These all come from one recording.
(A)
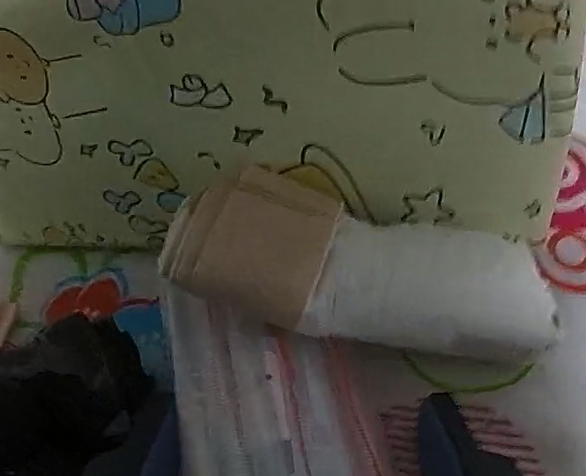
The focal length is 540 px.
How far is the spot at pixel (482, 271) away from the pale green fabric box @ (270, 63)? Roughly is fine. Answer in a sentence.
The distance from the spot at pixel (482, 271) to the pale green fabric box @ (270, 63) is 7 cm.
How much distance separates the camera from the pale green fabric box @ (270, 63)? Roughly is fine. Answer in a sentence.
The distance between the lens and the pale green fabric box @ (270, 63) is 11 cm.
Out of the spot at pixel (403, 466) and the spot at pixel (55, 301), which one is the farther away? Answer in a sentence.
Between the spot at pixel (55, 301) and the spot at pixel (403, 466), the one that lies farther from the camera is the spot at pixel (55, 301).
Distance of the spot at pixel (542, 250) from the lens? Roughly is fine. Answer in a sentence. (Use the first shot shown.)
The photo places the spot at pixel (542, 250) at a depth of 15 cm.
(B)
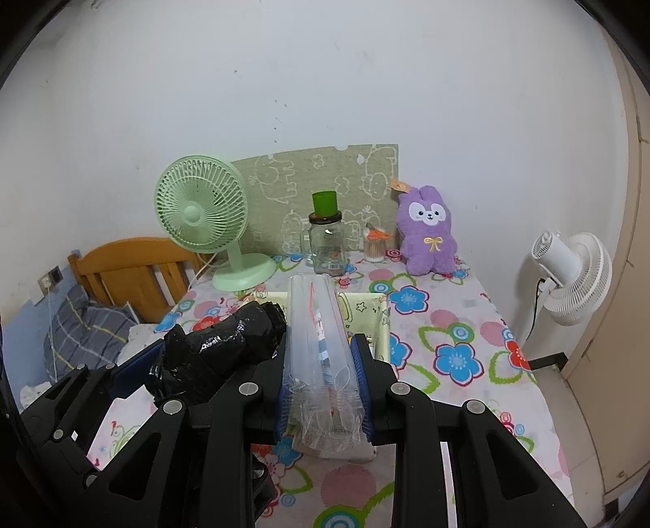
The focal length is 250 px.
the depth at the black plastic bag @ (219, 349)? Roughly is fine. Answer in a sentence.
From the viewpoint of this photo, the black plastic bag @ (219, 349) is 10 cm away.
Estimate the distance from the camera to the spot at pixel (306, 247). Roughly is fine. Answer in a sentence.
Along the camera's viewing axis, the spot at pixel (306, 247) is 70 cm out.
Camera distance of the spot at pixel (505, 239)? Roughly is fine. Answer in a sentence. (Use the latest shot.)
The spot at pixel (505, 239) sits 61 cm from the camera.
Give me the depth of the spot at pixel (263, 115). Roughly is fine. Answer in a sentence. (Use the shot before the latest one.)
Seen from the camera, the spot at pixel (263, 115) lies at a depth of 13 cm.
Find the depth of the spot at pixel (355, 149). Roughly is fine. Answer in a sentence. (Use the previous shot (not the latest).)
The photo places the spot at pixel (355, 149) at a depth of 13 cm.
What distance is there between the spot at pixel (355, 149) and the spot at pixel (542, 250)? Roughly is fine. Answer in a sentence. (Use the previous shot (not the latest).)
The Euclidean distance from the spot at pixel (355, 149) to the spot at pixel (542, 250) measures 7 cm.
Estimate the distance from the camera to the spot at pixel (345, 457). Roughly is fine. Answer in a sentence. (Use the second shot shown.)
Relative to the camera, the spot at pixel (345, 457) sits at a depth of 22 cm.
